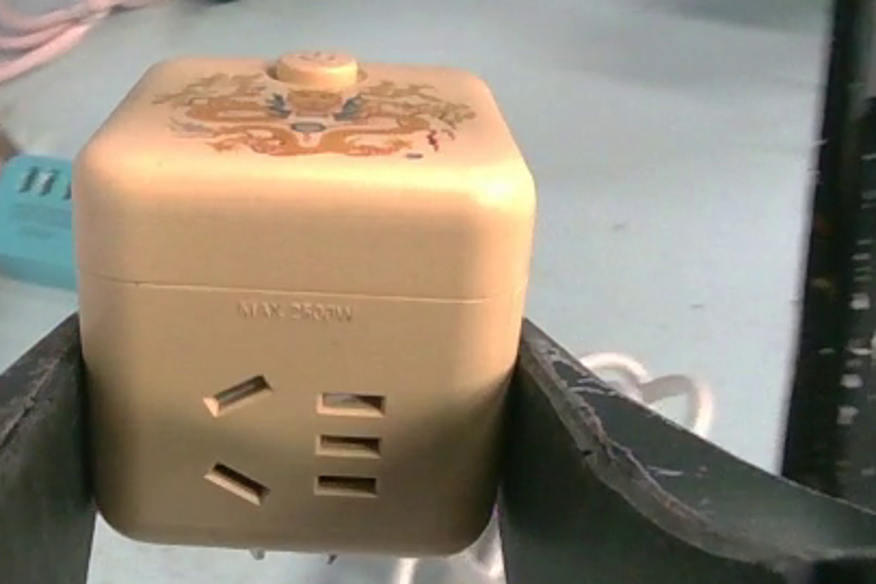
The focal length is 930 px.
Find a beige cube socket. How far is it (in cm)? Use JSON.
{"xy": [306, 219], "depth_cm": 10.7}
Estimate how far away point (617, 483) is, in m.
0.08
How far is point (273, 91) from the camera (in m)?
0.13
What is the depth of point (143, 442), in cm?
11.9
